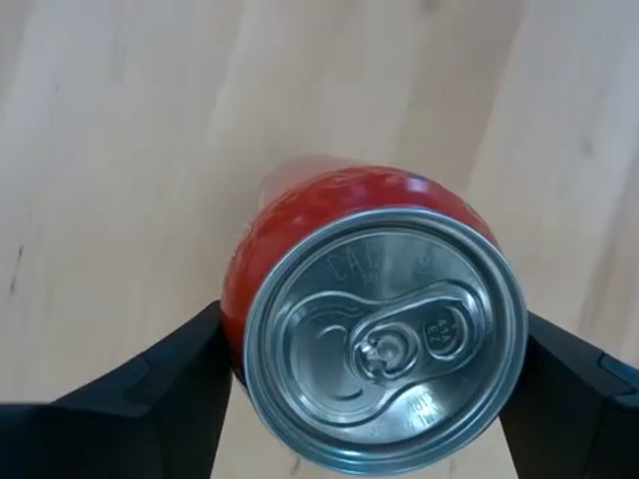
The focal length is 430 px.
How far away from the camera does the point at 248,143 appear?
0.22m

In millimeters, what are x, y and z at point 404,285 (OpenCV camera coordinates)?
(15, 9, 80)

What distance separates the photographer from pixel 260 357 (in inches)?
3.09

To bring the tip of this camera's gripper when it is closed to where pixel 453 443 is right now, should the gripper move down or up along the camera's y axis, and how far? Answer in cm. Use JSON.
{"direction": "down", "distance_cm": 1.9}

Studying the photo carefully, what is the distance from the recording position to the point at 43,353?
0.21 meters

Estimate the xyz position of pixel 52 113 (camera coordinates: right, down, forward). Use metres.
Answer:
(-0.128, -0.060, 0.201)

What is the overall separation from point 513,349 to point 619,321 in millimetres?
240

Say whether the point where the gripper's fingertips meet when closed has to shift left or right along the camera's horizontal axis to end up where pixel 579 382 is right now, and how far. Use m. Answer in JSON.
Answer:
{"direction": "right", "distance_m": 0.034}

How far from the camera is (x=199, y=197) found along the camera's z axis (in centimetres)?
21.6

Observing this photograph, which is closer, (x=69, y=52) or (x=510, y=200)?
(x=69, y=52)

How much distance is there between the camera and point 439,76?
0.24m

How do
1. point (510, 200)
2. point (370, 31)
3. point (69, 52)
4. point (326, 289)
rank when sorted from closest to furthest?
point (326, 289) → point (69, 52) → point (370, 31) → point (510, 200)

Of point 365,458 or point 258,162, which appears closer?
point 365,458

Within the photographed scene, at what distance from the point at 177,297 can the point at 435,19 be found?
201 mm

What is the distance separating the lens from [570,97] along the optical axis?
0.825ft

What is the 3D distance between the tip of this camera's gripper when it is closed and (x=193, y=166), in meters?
0.14

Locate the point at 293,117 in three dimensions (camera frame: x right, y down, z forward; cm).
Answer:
(-1.4, -6.3, 22.3)

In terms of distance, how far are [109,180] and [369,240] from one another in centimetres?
17.4

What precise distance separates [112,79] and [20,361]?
0.15 meters

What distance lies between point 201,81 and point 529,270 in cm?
20.9

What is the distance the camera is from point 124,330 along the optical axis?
213mm

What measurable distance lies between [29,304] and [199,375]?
0.18 m

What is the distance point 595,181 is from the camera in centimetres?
25.8

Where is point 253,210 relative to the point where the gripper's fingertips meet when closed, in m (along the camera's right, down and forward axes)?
(-0.040, -0.035, 0.112)

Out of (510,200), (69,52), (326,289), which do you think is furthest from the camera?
(510,200)

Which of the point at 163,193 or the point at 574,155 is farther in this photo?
the point at 574,155

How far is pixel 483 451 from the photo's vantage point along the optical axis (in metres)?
0.26
